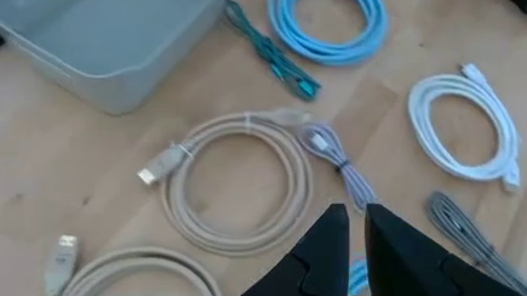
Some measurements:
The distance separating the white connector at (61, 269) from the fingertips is 311 mm.
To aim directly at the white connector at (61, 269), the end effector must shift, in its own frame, down.
